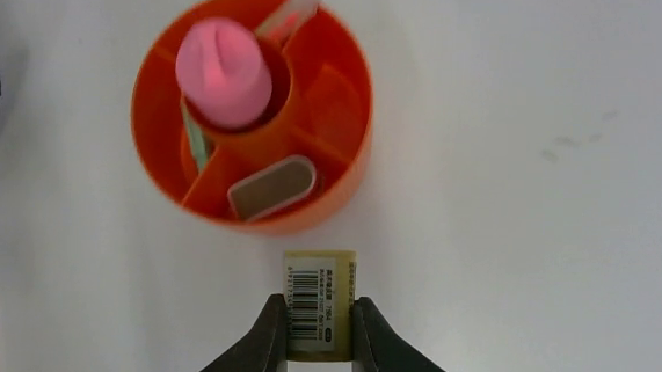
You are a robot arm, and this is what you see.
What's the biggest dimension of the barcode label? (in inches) About 1.1 inches.
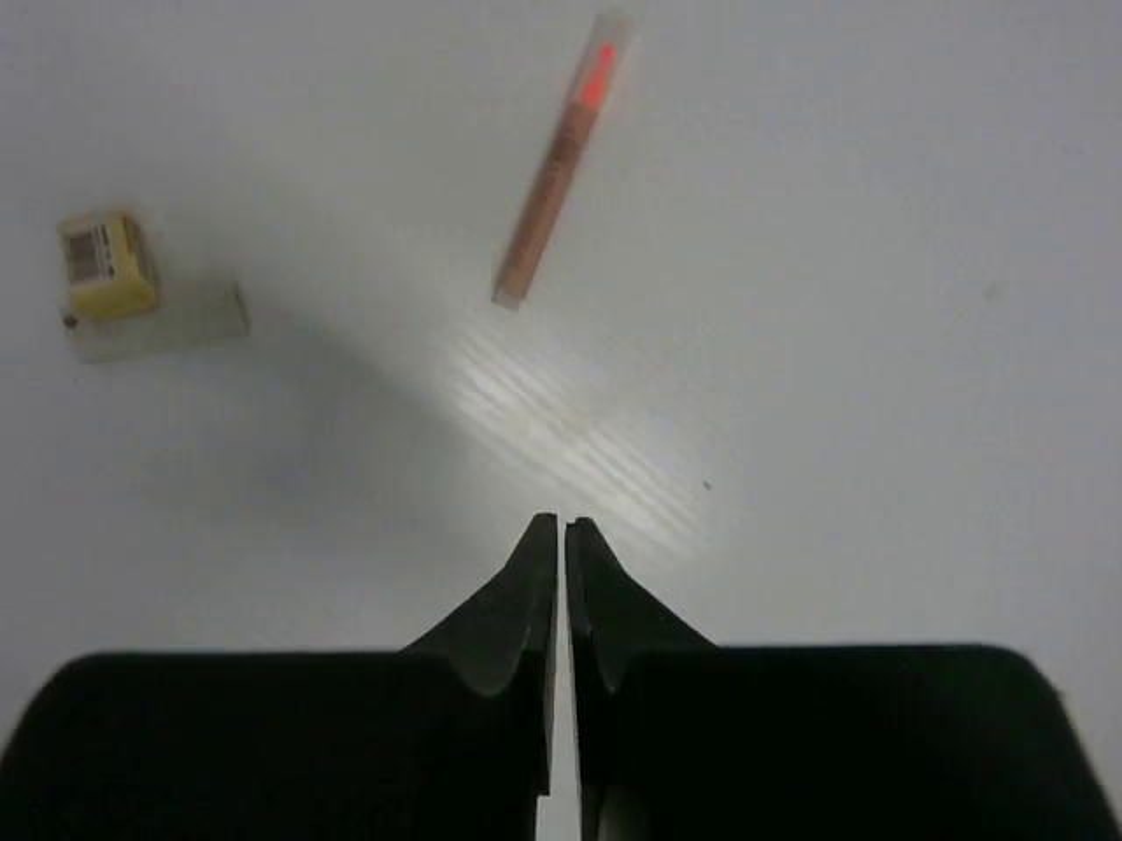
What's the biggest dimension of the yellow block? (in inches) About 1.3 inches.
